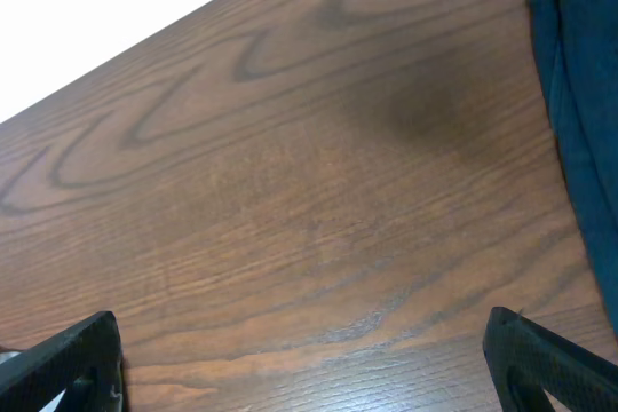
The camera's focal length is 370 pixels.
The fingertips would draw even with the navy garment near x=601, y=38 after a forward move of 185 mm.
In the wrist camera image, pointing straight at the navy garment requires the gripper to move up.
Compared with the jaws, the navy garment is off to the right.
